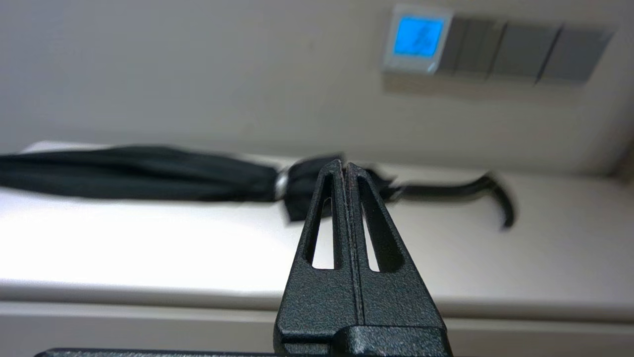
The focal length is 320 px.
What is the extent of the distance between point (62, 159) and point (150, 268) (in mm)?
209

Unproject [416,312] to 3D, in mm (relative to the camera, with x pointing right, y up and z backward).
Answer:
(22, -29, -71)

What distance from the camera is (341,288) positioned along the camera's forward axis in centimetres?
7.8

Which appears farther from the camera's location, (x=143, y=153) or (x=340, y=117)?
(x=340, y=117)

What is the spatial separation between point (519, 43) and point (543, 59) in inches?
2.00

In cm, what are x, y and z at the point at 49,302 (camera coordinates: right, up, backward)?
(-32.0, -14.2, -38.1)

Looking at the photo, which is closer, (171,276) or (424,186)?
(171,276)

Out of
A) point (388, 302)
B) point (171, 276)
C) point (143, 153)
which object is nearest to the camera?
point (388, 302)

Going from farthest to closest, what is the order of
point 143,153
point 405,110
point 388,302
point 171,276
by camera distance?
point 405,110
point 143,153
point 171,276
point 388,302

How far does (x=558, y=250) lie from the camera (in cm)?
44.8

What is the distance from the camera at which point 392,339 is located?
64 mm

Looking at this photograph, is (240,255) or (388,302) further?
(240,255)

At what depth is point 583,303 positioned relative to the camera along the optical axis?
1.260 ft

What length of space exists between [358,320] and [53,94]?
65.5cm

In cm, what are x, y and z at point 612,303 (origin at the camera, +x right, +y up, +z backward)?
(35.9, -14.6, -38.7)

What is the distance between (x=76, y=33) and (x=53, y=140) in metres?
0.21

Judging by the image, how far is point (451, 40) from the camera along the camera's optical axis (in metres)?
0.47

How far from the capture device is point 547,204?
52.5 centimetres

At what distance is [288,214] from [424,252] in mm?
190

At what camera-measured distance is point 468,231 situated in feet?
1.51

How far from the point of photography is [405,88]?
1.735ft

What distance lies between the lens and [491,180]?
50.7 cm

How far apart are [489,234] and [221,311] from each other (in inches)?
14.88
